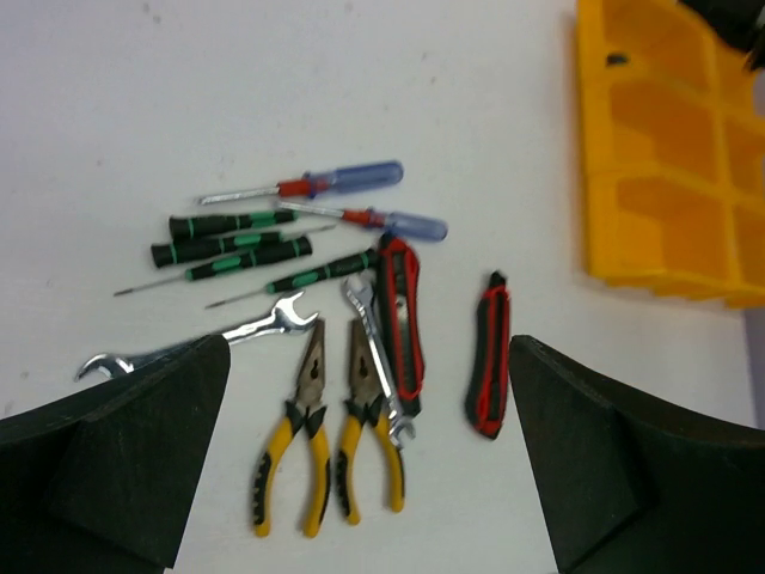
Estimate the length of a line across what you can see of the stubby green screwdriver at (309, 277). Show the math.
Physical span ~ 14.0 cm
Edges: (213, 308), (377, 256)
Apparent span = sqrt((377 - 213)**2 + (308 - 256)**2) = 172 px
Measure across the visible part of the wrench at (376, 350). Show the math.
Physical span ~ 12.8 cm
Edges: (357, 287), (402, 431)
Apparent span = sqrt((402 - 357)**2 + (431 - 287)**2) = 151 px
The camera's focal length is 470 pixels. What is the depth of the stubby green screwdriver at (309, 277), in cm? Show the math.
Depth = focal length * physical span / apparent span = 470 * 14.0 / 172 = 38.3 cm
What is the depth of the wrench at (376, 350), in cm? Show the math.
Depth = focal length * physical span / apparent span = 470 * 12.8 / 151 = 39.8 cm
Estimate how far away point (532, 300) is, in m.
0.494
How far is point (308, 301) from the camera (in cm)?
38.5
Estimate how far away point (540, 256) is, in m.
0.511
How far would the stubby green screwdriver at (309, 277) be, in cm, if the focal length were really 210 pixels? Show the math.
Depth = focal length * physical span / apparent span = 210 * 14.0 / 172 = 17.1 cm
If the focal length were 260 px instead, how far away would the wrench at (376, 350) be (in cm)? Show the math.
Depth = focal length * physical span / apparent span = 260 * 12.8 / 151 = 22.0 cm
